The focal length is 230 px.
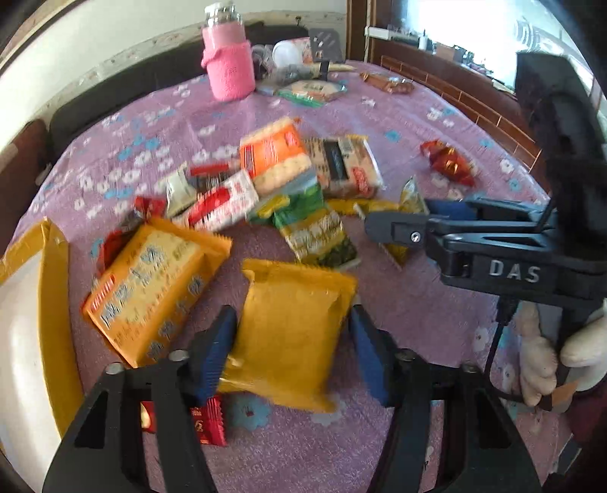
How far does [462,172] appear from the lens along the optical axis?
18.1 centimetres

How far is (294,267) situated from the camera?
0.378 feet

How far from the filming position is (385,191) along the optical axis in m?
0.192

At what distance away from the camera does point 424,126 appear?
26.0 cm

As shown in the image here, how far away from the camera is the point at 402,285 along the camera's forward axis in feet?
0.466

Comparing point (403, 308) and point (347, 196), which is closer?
point (403, 308)

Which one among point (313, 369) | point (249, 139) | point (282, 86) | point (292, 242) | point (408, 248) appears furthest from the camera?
point (282, 86)

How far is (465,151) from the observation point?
223 millimetres

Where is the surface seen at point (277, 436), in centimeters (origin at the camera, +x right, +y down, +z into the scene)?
(-0.7, 9.9, 9.4)

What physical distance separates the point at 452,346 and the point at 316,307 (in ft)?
0.327

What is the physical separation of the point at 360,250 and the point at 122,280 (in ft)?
0.525

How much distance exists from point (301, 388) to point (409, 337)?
3.05 inches

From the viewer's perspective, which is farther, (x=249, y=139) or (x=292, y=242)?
(x=249, y=139)

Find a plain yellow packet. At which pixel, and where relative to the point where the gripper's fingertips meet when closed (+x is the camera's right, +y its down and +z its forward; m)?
(292, 334), offset (0.001, 0.002, -0.034)

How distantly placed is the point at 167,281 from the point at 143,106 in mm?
516

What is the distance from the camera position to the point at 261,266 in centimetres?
11.9

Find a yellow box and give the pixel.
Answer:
(53,288)

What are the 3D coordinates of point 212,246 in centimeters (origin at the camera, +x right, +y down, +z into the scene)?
(-4.8, -0.1, 13.4)

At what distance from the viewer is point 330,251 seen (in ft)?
0.447
